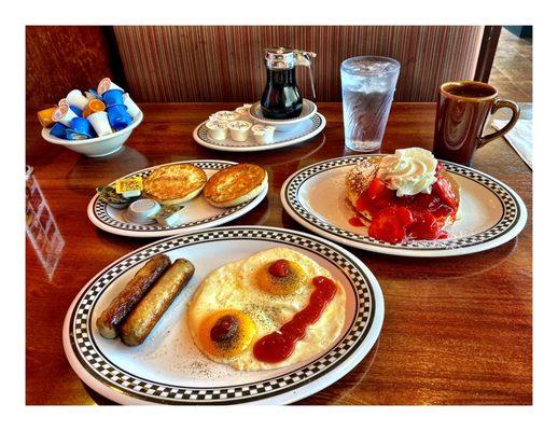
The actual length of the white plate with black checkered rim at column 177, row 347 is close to 28.7 centimeters.
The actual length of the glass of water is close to 12.7 centimeters.
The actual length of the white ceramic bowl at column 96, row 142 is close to 12.9 centimeters.
